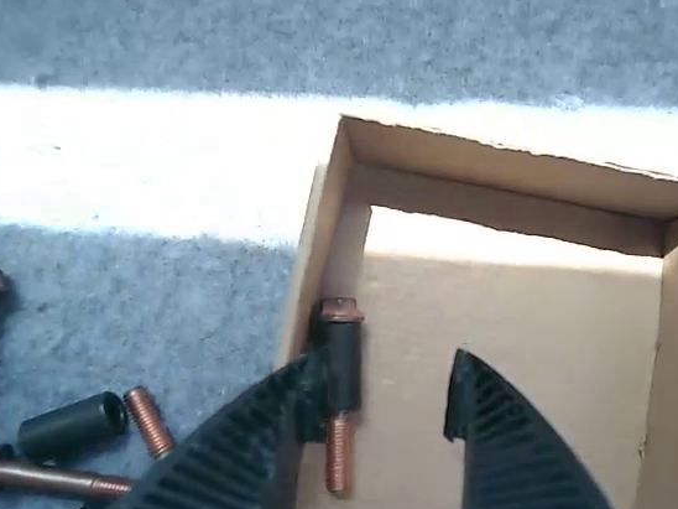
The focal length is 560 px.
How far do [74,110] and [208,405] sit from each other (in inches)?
5.45

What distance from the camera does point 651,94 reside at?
24.4 centimetres

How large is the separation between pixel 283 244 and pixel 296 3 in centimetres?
10.9

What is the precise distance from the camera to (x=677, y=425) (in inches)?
7.96

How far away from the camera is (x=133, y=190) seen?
0.244m

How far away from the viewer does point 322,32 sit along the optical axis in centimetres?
25.2

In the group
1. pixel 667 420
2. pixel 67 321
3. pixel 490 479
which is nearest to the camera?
pixel 490 479

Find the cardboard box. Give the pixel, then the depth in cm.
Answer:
(519,182), 22.4 cm

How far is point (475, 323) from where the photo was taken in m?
0.230

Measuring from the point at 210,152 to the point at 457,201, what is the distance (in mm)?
108

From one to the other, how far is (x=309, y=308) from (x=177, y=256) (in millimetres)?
66

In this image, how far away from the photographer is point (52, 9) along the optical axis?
0.842 feet

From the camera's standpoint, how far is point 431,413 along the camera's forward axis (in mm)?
226

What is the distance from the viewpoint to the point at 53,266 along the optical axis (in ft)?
0.787

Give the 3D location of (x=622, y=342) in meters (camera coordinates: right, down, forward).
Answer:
(0.119, 0.037, 0.227)

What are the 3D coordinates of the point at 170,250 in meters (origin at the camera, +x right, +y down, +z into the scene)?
(-0.071, -0.001, 0.239)

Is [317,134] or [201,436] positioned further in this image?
[317,134]

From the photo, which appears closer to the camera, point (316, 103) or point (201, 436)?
point (201, 436)
